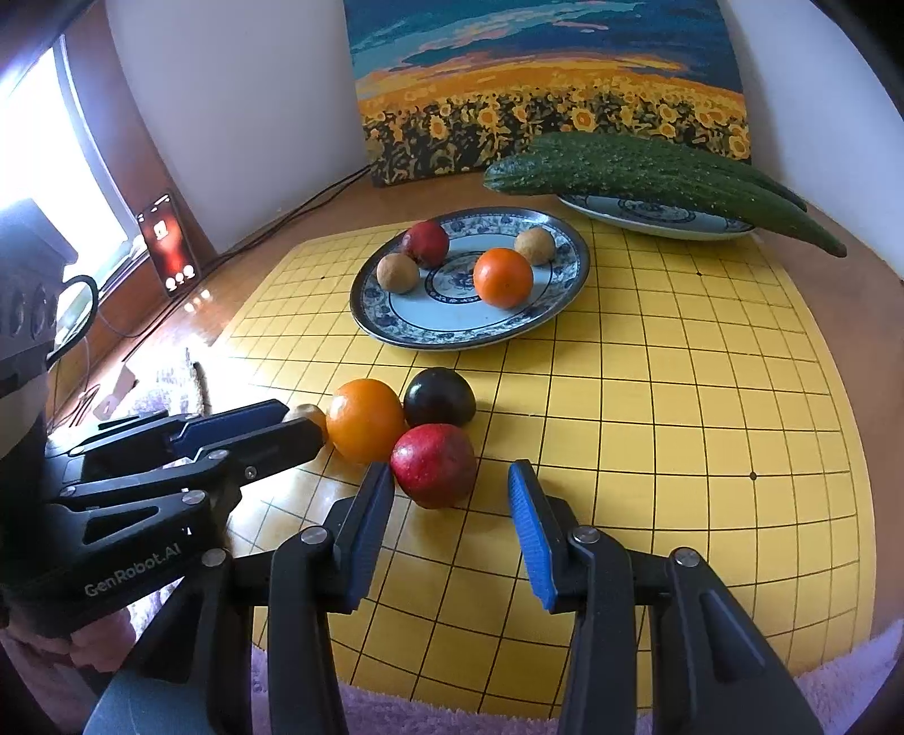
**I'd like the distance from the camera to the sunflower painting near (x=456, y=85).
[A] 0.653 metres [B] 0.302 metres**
B

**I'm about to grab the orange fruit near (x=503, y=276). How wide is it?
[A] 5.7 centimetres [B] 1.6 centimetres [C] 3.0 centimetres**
C

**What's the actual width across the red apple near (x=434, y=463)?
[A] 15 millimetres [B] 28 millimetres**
B

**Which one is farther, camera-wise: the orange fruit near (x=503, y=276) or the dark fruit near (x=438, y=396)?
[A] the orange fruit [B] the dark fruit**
A

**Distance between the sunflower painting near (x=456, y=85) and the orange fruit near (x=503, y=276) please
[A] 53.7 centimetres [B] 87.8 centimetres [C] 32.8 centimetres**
C

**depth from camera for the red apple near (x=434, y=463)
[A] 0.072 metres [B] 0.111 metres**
B

